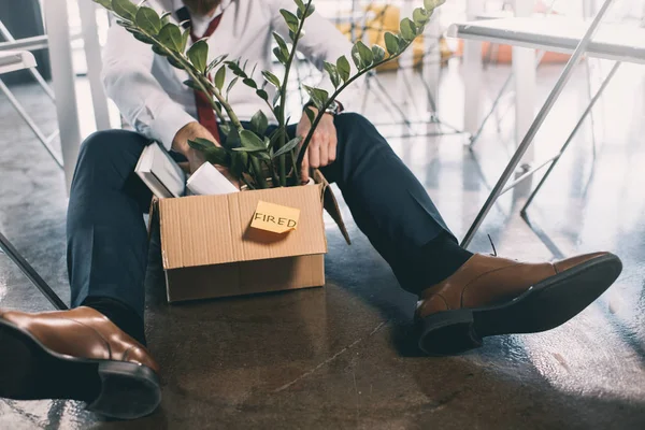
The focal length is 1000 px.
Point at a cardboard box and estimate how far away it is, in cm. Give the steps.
Position in the image: (239, 246)
Opposite edges: (161, 255), (344, 229)
Size in pixels = sqrt((344 - 161)**2 + (255 - 229)**2) = 185 px
True size ~ 32.7 cm
Depth = focal length * true size / size in pixels = 1000 * 32.7 / 185 = 176.8 cm
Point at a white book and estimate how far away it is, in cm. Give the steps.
Position in the image: (160, 172)
Opposite edges: (143, 149), (180, 196)
Size in pixels = sqrt((180 - 143)**2 + (196 - 149)**2) = 60 px
True size ~ 10.4 cm
Depth = focal length * true size / size in pixels = 1000 * 10.4 / 60 = 173.3 cm
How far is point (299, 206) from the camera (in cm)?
177.7
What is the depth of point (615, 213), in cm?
226.3
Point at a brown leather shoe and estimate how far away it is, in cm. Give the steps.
Position in the image: (507, 298)
Opposite edges: (417, 321), (621, 268)
Size in pixels = sqrt((621 - 417)**2 + (321 - 268)**2) = 211 px
True size ~ 33.5 cm
Depth = focal length * true size / size in pixels = 1000 * 33.5 / 211 = 158.8 cm
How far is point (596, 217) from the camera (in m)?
2.244
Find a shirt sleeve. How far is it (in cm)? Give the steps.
Position in the image: (140, 88)
Opposite edges: (109, 30), (171, 145)
Size in pixels = sqrt((171 - 109)**2 + (145 - 30)**2) = 131 px
True size ~ 24.9 cm
Depth = focal length * true size / size in pixels = 1000 * 24.9 / 131 = 190.1 cm
